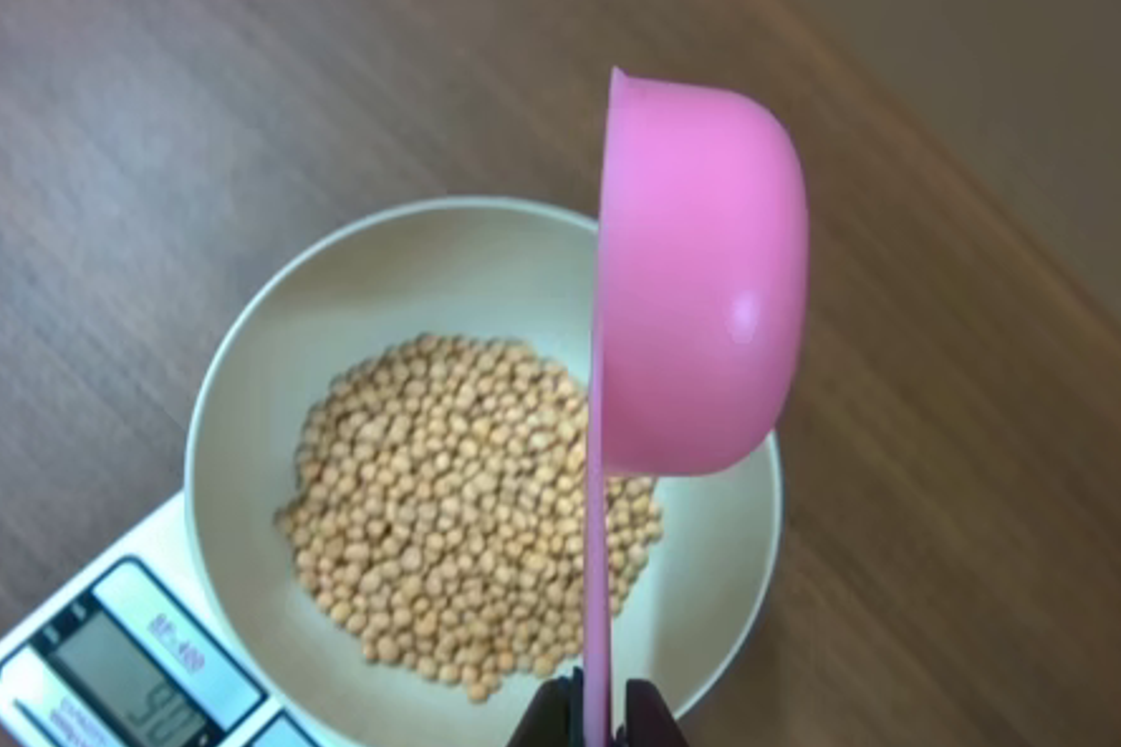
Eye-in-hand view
With the gripper opened to 30mm, will the display fit between the fingers? (yes/no)
=> yes
The bowl at pixel 453,266 and the pink plastic scoop: which is further from the camera?
=> the bowl
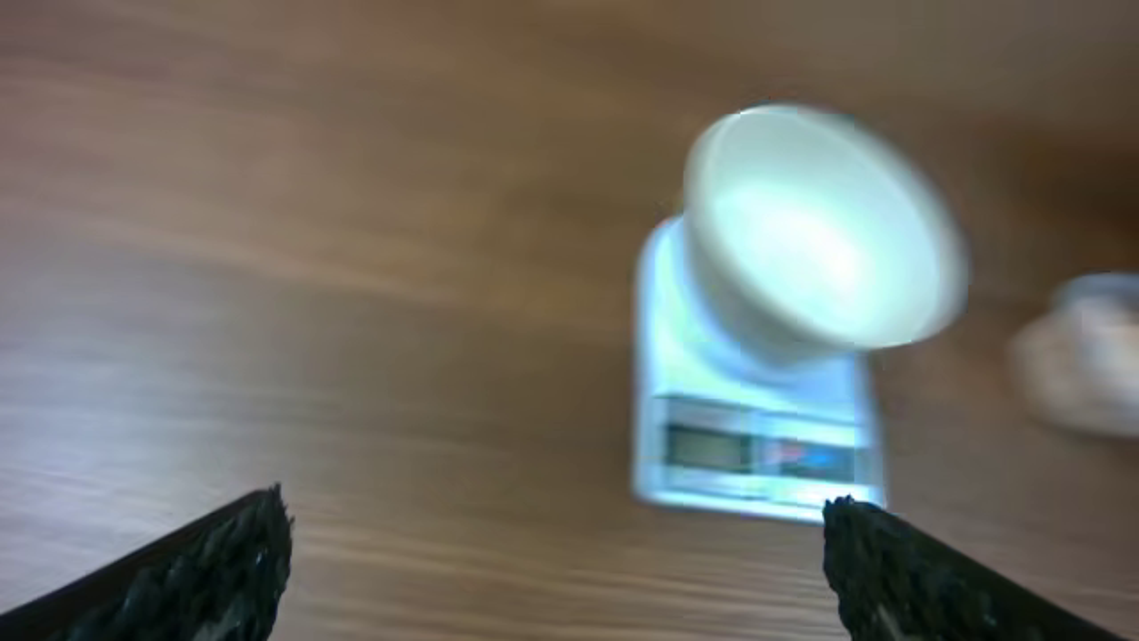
With the gripper opened to 73mm, will the scale at pixel 757,437 fit between the fingers? (yes/no)
=> no
